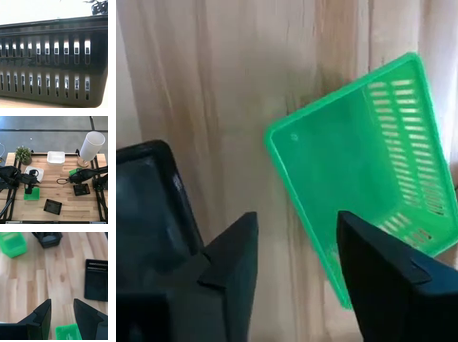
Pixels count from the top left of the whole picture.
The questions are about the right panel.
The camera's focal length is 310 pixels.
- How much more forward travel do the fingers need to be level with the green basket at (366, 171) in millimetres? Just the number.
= 161
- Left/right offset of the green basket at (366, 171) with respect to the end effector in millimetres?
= 73 to the right
